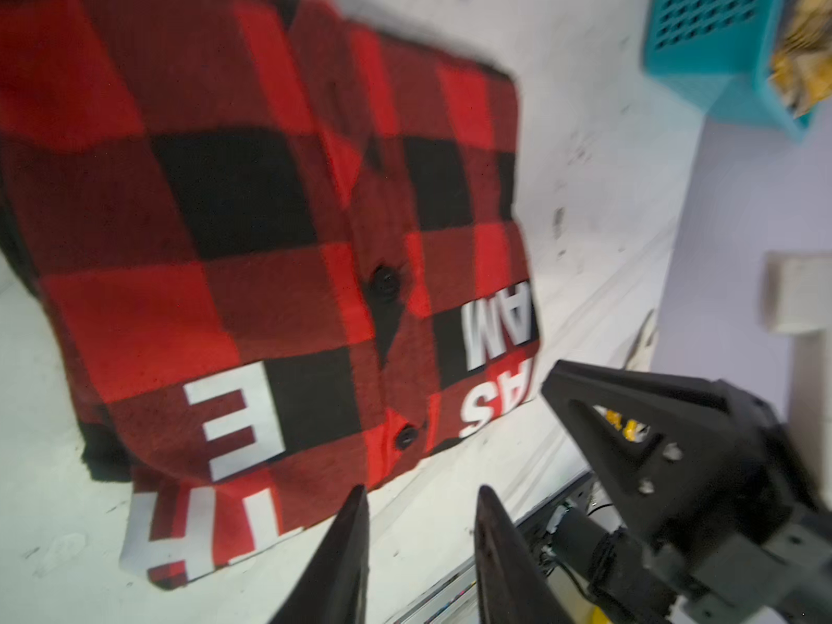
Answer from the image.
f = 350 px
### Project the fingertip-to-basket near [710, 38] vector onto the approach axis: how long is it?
30.2 cm

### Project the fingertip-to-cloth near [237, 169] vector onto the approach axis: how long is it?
6.1 cm

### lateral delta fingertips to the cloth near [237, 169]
left: 6.1 cm

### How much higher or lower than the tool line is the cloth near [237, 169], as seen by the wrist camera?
up: 7.4 cm

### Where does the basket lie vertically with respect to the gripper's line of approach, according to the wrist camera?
up: 14.6 cm

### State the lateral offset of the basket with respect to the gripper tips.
right: 24.8 cm

